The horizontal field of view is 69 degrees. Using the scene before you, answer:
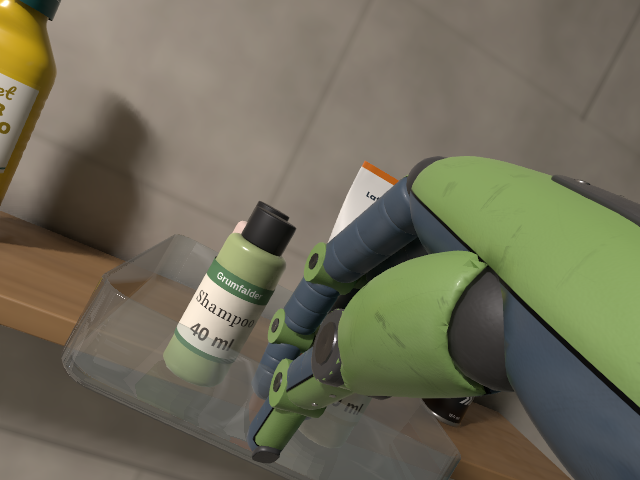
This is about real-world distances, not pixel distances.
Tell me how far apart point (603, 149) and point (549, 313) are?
0.628 metres

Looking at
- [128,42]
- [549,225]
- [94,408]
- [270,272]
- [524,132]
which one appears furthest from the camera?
[524,132]

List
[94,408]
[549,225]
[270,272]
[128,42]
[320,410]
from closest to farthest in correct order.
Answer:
1. [549,225]
2. [320,410]
3. [270,272]
4. [128,42]
5. [94,408]

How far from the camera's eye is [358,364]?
4.18 inches

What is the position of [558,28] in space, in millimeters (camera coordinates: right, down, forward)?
(280, -248, 542)

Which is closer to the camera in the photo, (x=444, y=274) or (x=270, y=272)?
(x=444, y=274)

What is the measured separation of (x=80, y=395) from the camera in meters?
0.503

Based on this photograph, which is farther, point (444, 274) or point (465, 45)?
point (465, 45)

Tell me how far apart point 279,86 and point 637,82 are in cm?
45.0

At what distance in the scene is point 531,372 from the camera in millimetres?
65

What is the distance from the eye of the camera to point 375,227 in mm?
143

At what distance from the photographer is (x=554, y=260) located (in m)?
0.068

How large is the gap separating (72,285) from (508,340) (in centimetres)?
37.1

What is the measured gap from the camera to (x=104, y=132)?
0.460 meters

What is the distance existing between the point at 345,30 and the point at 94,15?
247mm

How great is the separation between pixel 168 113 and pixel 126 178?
0.079 metres

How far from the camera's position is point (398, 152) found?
529 mm

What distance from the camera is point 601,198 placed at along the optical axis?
0.078m

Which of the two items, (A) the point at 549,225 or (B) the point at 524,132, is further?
(B) the point at 524,132

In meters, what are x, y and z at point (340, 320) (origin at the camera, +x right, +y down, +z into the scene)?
(0.005, 0.020, 0.116)

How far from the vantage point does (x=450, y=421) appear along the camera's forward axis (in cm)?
47.4

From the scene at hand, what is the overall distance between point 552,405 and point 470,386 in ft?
0.076

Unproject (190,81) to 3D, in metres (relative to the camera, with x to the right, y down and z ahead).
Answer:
(-0.131, -0.160, 0.468)
